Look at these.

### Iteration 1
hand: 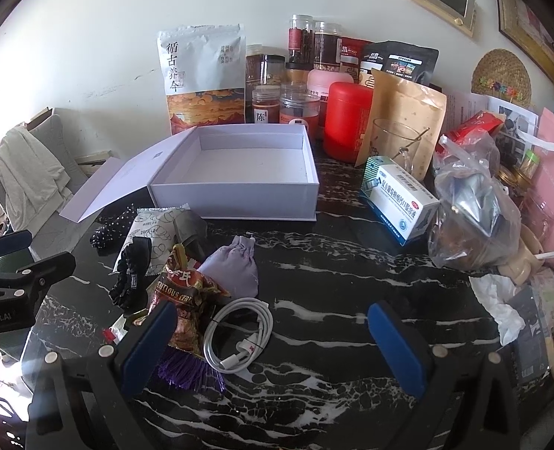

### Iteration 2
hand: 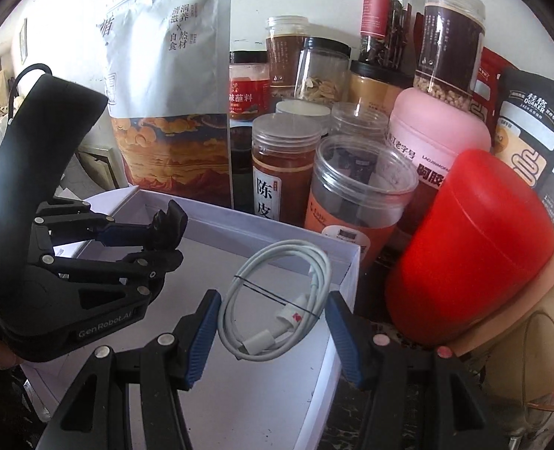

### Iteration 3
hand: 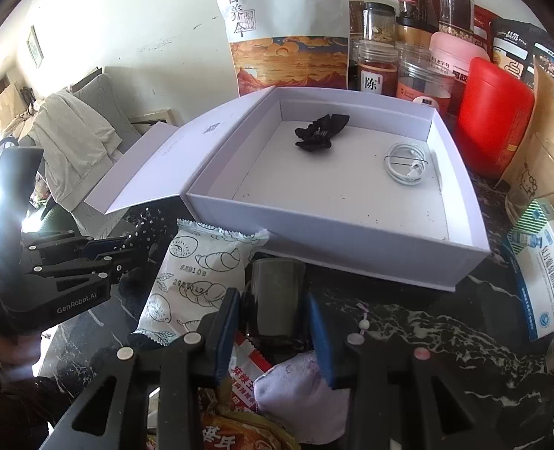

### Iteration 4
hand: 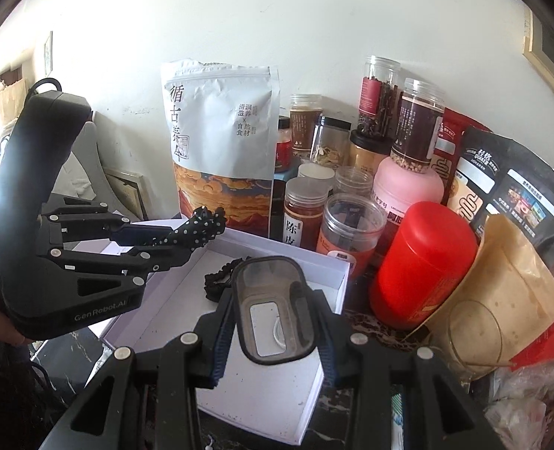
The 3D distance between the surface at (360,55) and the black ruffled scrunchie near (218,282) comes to 17 in.
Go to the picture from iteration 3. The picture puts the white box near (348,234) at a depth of 5 in.
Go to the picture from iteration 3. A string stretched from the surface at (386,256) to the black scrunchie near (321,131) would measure 8 in.
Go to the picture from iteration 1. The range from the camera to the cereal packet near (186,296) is 7 in.
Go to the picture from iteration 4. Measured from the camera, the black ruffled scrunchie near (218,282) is 12 in away.
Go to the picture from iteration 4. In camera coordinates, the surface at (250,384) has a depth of 8 in.
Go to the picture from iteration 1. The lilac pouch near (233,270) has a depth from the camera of 8 in.
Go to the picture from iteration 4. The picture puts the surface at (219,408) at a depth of 7 in.
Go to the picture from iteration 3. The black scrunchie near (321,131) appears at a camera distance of 11 in.
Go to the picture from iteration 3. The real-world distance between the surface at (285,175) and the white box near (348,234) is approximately 5 in.
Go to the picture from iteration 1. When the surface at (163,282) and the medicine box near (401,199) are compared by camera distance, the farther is the medicine box near (401,199).
